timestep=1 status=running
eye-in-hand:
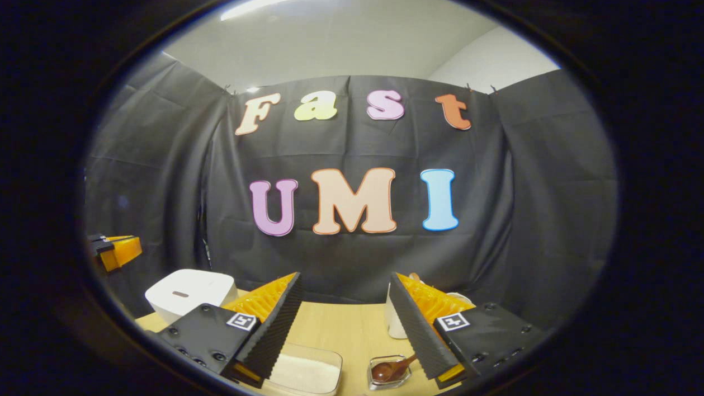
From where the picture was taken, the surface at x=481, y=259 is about 67 centimetres away.
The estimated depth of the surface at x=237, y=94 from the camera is 79 centimetres.
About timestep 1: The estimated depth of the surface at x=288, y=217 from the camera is 81 centimetres.
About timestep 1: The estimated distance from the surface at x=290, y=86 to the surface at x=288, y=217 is 90 centimetres.
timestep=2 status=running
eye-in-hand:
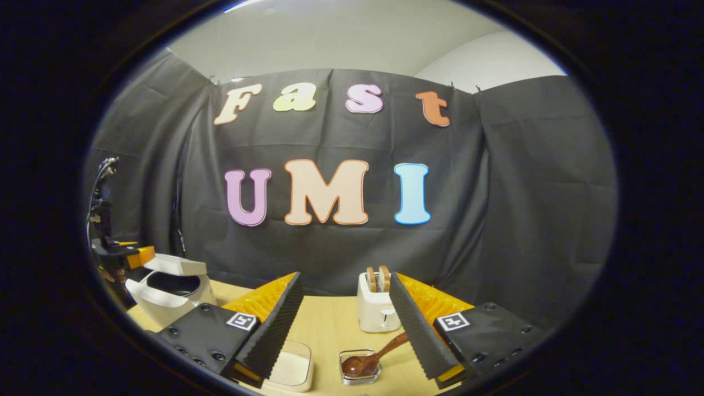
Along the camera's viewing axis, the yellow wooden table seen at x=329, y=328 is 43 centimetres out.
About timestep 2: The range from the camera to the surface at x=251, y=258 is 75 centimetres.
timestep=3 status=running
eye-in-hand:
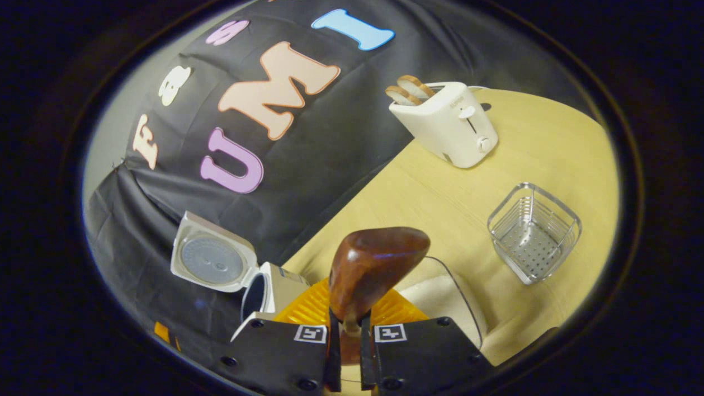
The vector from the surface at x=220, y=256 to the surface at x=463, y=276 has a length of 53 centimetres.
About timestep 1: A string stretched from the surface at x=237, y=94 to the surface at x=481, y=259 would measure 178 centimetres.
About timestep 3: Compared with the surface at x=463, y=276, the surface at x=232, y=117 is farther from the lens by 30 centimetres.
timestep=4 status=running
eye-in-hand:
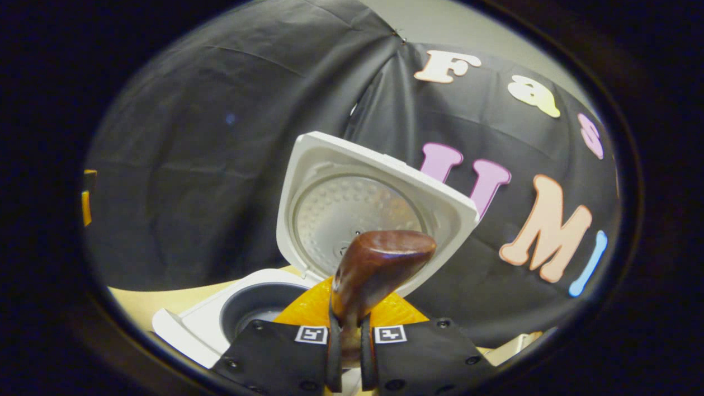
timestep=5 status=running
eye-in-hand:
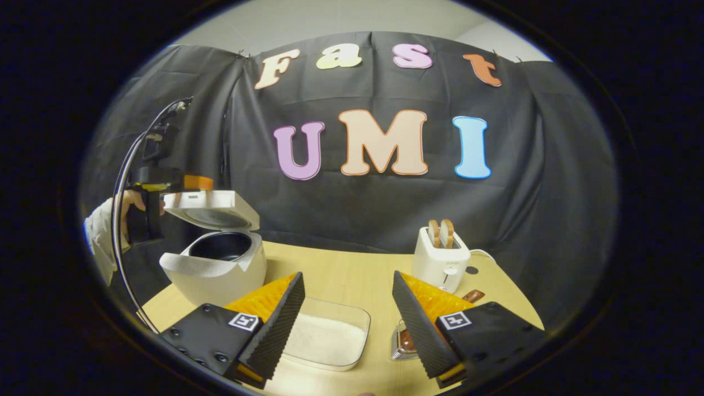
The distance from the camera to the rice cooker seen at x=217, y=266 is 25 centimetres.
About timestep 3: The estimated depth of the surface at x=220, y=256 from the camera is 34 centimetres.
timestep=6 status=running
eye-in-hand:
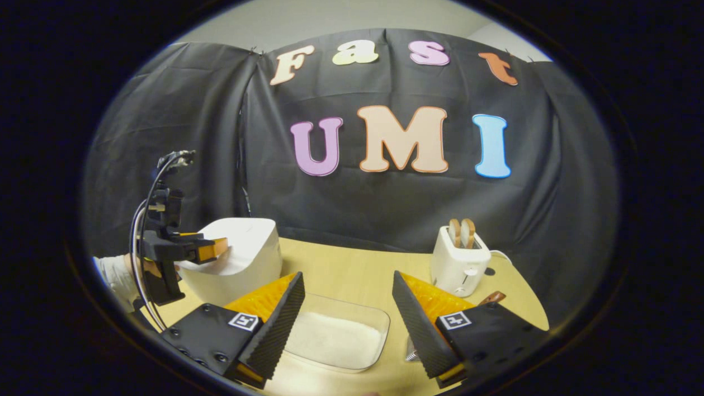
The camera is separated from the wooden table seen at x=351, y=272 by 55 centimetres.
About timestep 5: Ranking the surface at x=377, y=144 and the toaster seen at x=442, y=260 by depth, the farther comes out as the surface at x=377, y=144.
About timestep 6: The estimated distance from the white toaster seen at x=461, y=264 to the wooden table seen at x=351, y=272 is 35 centimetres.
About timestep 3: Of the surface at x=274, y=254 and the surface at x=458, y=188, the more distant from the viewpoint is the surface at x=274, y=254.
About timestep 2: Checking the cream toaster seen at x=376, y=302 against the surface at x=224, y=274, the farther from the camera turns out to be the surface at x=224, y=274.
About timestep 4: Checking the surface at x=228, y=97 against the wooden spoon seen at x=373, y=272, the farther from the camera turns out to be the surface at x=228, y=97.
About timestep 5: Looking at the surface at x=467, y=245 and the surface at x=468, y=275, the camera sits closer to the surface at x=468, y=275.
